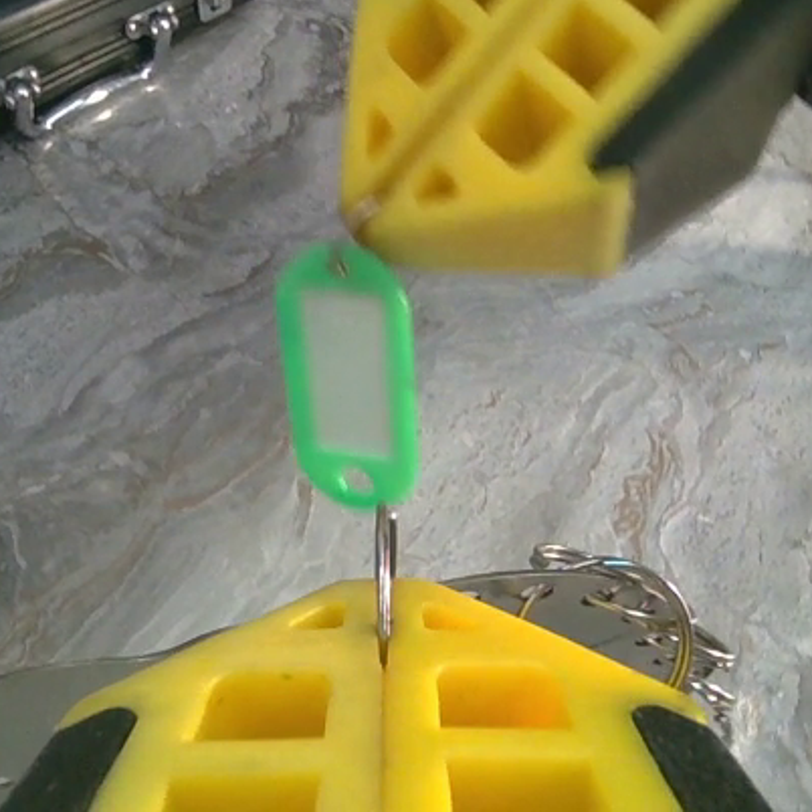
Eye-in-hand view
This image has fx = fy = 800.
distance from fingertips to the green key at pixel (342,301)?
roughly 0.045m
